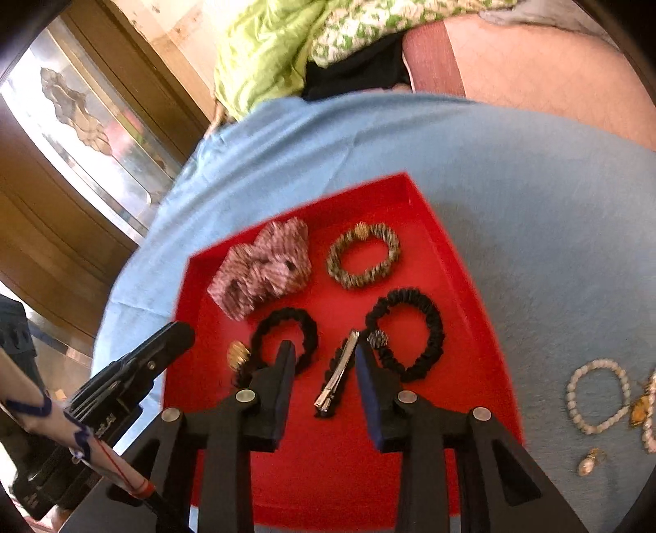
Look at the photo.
1. Camera-to-spot at pixel x=199, y=185 range in metres? Number only.
0.411
2. closer one? the spot at pixel x=468, y=127 / the spot at pixel x=435, y=297
spot at pixel x=435, y=297
3. The spot at pixel x=328, y=90 or the spot at pixel x=408, y=281: which one is nearer the camera?
spot at pixel x=408, y=281
